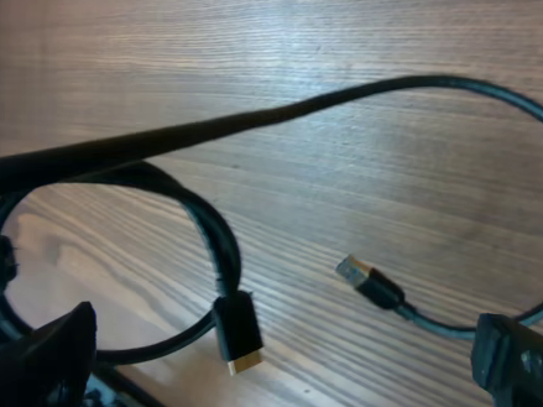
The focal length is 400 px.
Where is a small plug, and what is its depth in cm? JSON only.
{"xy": [240, 342], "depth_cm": 14.8}
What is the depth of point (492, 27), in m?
0.241
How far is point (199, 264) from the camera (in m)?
0.390
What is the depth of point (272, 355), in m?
0.345
